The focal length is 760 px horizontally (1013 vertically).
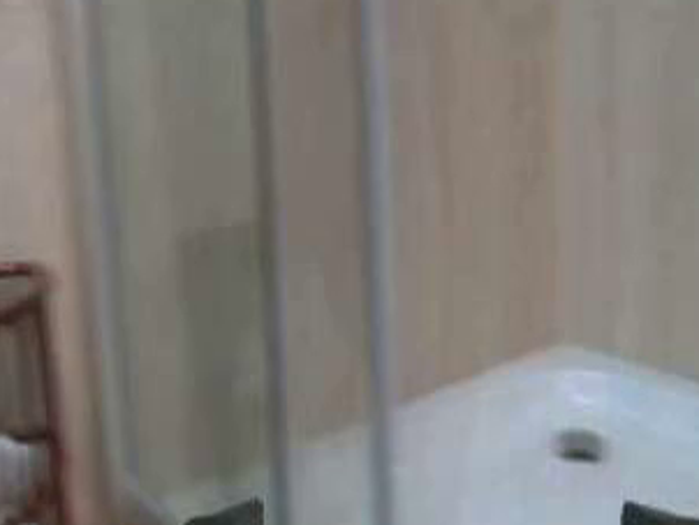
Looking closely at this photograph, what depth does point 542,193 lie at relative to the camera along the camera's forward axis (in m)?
1.278

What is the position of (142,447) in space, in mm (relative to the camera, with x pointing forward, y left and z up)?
(745, 200, -135)

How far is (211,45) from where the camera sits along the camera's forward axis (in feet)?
1.841

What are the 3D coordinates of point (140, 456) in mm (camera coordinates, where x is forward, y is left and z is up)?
(753, 204, -144)

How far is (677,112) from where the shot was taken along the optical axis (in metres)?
1.073

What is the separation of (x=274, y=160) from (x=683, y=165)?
77.0 cm

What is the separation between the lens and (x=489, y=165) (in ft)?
4.021

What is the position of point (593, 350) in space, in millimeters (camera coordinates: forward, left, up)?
(1232, -410, -111)

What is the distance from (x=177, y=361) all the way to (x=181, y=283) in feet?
0.184

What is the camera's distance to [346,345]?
20.19 inches

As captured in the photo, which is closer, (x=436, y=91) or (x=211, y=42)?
(x=211, y=42)

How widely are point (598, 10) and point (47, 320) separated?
34.24 inches

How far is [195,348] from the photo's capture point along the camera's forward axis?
0.631 m

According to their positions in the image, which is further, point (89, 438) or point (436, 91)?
point (436, 91)

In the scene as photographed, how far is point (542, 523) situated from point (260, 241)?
1.649 ft

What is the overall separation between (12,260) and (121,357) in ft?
0.503

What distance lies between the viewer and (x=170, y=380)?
67.8cm

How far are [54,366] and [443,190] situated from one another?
0.616m

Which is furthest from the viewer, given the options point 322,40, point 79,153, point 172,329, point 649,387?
point 649,387

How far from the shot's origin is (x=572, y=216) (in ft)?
4.068

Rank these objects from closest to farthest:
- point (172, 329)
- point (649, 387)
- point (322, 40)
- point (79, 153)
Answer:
point (322, 40) < point (172, 329) < point (79, 153) < point (649, 387)

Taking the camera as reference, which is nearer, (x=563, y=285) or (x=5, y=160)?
(x=5, y=160)

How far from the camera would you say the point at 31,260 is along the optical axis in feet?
2.697
